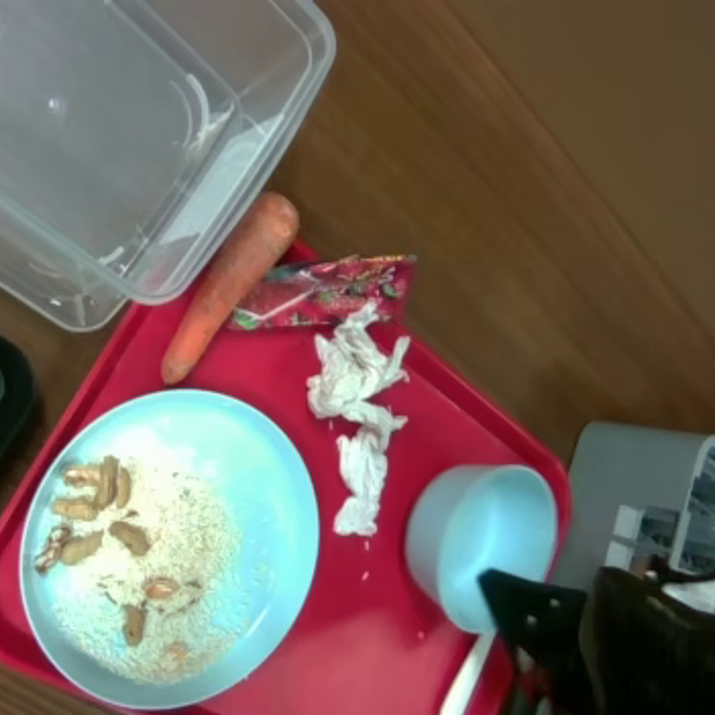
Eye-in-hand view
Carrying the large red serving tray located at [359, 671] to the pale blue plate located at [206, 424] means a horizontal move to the left in the frame.
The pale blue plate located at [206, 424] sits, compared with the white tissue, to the left in the photo.
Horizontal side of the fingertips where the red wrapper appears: right
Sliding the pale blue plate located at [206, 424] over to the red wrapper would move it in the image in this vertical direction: up.
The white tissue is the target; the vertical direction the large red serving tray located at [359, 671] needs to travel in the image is up.
